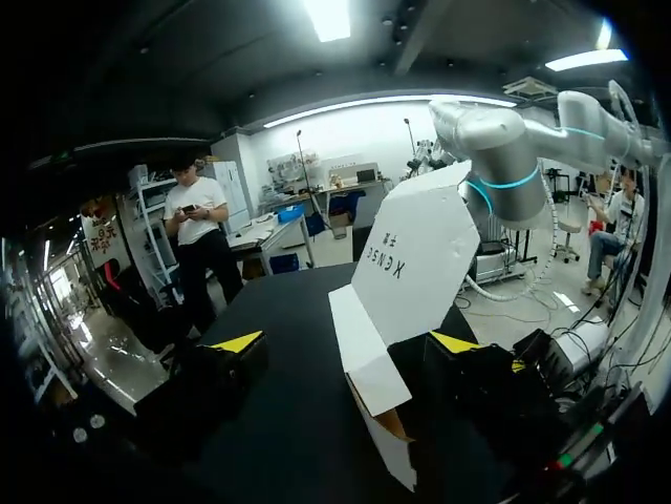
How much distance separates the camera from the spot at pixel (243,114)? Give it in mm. It's roughly 3663 millimeters from the lens.
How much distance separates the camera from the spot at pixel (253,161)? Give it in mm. It's roughly 4362 millimeters from the lens.
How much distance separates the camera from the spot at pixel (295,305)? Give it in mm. It's roughly 623 millimeters from the lens.
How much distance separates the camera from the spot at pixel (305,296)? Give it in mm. It's roughly 652 millimeters from the lens.
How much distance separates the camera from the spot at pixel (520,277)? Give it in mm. It's roughly 1543 millimeters from the lens.
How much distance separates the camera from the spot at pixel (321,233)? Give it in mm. It's roughly 4145 millimeters from the lens.
